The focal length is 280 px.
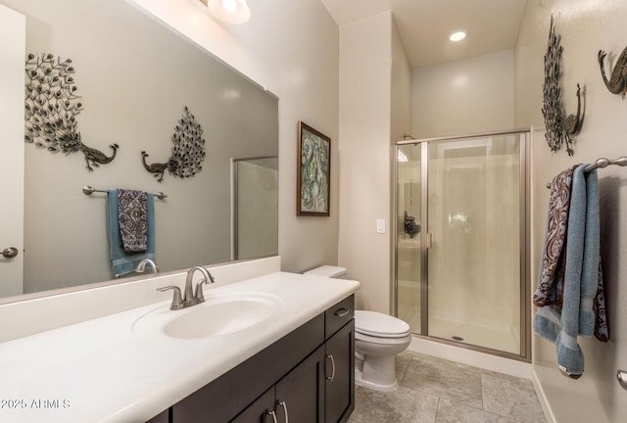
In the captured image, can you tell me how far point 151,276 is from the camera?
1028 millimetres

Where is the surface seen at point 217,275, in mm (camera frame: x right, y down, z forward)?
(-438, 294, 1278)

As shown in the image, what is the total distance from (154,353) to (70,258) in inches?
17.6

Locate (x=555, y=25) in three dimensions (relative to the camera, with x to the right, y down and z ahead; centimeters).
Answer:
(126, -97, 145)

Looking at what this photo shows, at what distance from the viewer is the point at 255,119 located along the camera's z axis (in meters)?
1.54

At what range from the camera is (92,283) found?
2.87ft

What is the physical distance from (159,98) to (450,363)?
2563 millimetres

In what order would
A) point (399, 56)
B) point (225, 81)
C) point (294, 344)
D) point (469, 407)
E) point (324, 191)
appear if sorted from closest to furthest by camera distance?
point (294, 344) < point (225, 81) < point (469, 407) < point (324, 191) < point (399, 56)

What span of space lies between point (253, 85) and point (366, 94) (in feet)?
4.06

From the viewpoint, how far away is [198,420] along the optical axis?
612 mm

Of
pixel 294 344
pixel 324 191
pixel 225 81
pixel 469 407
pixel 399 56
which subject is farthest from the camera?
pixel 399 56

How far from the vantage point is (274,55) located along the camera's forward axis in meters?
1.70

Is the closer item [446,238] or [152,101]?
[152,101]

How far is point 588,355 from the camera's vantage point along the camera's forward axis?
1.08 metres

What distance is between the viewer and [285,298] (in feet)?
3.70

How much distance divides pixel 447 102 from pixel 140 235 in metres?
3.33

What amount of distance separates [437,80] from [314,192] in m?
2.29

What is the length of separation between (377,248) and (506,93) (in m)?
2.23

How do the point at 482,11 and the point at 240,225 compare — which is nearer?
the point at 240,225

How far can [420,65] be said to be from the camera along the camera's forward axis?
3.21 meters

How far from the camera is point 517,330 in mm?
2184

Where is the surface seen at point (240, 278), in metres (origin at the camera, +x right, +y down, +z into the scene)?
(-0.37, 0.34, 1.40)

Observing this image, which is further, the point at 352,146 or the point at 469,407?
the point at 352,146
